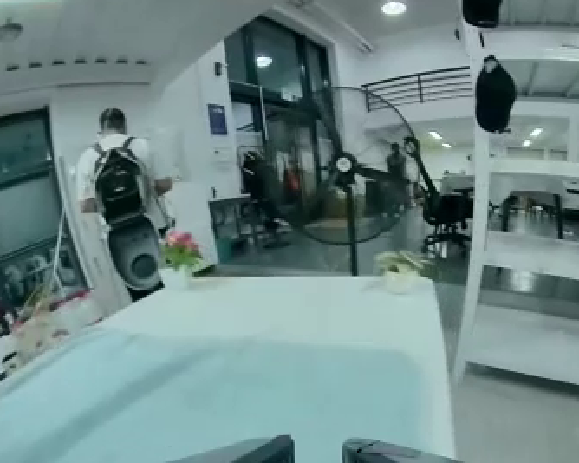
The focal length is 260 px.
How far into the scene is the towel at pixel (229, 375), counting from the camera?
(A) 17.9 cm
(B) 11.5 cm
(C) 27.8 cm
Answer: (C)
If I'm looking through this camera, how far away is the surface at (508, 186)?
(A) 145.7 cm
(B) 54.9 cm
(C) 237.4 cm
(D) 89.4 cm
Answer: (A)
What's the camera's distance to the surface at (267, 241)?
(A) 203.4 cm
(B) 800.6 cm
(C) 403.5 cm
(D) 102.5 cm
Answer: (C)
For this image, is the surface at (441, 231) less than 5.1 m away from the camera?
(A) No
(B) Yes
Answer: (B)
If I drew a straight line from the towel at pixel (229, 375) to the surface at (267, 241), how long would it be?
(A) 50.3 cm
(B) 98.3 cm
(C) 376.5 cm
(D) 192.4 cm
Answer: (C)
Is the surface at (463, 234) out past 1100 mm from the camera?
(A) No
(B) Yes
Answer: (B)
